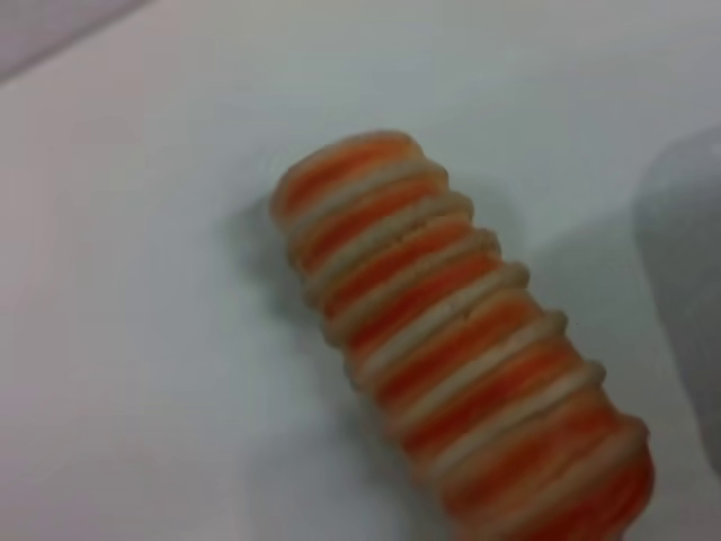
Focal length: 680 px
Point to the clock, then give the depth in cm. can't see any clock
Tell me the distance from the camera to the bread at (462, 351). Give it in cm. about 18.8 cm
